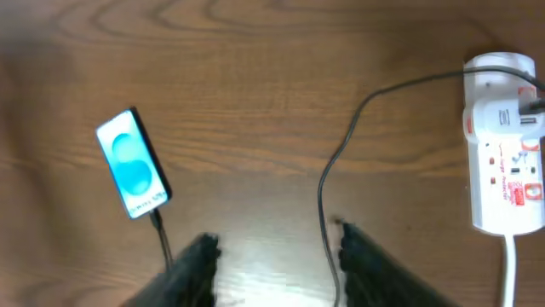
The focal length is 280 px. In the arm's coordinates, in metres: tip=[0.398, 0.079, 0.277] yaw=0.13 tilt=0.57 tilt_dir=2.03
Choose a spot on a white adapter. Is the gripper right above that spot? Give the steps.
White adapter: pixel (504, 132)
Going straight down, the gripper lands at: (312, 201)
Gap right in the image ~ 0.196 m
Gap up in the image ~ 0.077 m
Image right, in the arm's axes = (cos(yaw), sin(yaw)) = (cos(0.13), sin(0.13)) = (0.992, 0.130)
Image up, in the arm's axes = (-sin(yaw), cos(yaw)) = (-0.130, 0.992)
Move = gap right * image right + gap up * image up = 0.196 * (0.992, 0.130) + 0.077 * (-0.130, 0.992) = (0.184, 0.102) m
New position = tip + move = (0.398, 0.079) + (0.184, 0.102) = (0.582, 0.181) m
Distance to move = sqrt(0.184**2 + 0.102**2) = 0.210 m
Lined up (within 0.02 m)? 0.210 >= 0.02, so no
